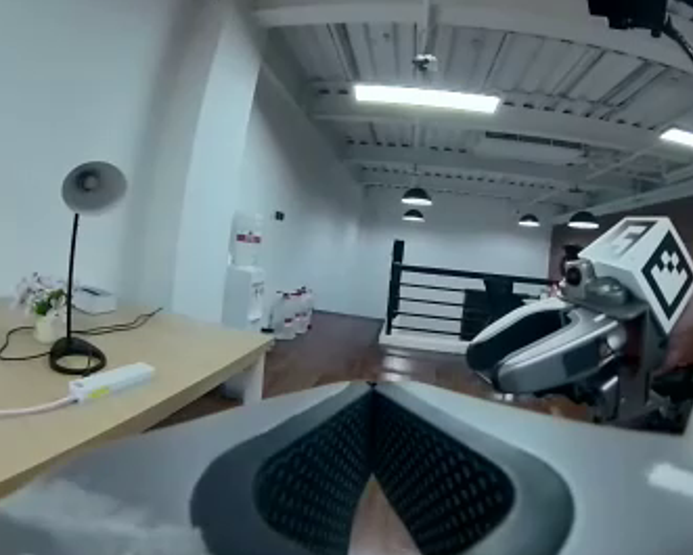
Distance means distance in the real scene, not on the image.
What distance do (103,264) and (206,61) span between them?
123.7 cm

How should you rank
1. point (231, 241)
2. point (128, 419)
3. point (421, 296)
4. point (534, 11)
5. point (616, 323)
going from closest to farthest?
point (616, 323) < point (128, 419) < point (534, 11) < point (231, 241) < point (421, 296)

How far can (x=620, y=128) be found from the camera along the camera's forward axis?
8.529ft

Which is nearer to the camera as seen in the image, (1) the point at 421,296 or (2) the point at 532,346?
(2) the point at 532,346

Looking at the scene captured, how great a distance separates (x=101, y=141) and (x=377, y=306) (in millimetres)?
4008

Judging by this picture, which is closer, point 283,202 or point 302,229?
point 283,202

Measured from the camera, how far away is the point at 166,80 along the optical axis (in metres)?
1.42

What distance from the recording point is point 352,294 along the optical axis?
4.69 metres

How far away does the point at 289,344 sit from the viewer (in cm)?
320.7

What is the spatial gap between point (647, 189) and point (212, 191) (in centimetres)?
578.8

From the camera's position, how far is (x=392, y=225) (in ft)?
14.96

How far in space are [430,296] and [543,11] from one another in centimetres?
297.8

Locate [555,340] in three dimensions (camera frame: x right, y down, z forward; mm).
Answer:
(145, 48, 200)

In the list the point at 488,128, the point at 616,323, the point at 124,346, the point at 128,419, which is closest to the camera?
the point at 616,323

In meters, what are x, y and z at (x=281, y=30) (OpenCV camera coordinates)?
(-0.584, -2.103, 2.188)

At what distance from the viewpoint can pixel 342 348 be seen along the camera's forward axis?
3.30 metres

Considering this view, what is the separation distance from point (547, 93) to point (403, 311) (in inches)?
112.56

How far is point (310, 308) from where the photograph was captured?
3850 millimetres

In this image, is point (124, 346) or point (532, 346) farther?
point (124, 346)

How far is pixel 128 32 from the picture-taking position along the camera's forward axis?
1.08 metres

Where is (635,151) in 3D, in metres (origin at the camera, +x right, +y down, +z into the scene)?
(3.307, -1.286, 2.642)

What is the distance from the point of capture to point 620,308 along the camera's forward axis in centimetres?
19.1

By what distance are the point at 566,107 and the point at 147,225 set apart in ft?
12.81
